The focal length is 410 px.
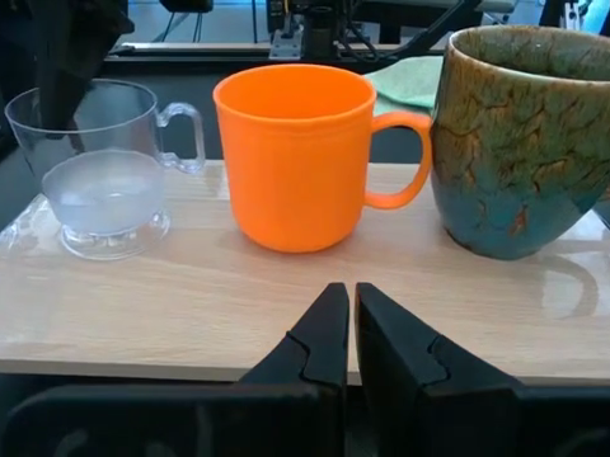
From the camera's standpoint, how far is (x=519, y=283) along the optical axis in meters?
0.22

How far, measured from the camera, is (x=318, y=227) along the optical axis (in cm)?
22.5

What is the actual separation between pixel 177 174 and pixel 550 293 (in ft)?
0.85

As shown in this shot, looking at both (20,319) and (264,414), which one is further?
(20,319)

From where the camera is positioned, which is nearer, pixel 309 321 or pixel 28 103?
pixel 309 321

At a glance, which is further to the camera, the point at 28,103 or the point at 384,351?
the point at 28,103

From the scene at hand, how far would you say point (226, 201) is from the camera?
281 mm

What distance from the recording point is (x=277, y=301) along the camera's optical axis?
0.21 m

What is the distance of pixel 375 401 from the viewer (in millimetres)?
83

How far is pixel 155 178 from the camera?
0.824 feet

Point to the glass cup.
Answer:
(108,165)

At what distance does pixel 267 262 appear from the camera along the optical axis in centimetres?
23.4

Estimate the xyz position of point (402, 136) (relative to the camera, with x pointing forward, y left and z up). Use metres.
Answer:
(0.441, -0.105, 0.099)

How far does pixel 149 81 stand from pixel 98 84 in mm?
363

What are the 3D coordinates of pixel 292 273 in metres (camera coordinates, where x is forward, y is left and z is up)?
(0.226, 0.006, -0.025)

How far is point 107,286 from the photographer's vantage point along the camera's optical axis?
0.724 feet

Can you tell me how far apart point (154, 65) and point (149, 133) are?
46.2 centimetres

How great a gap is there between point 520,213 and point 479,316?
0.06 meters
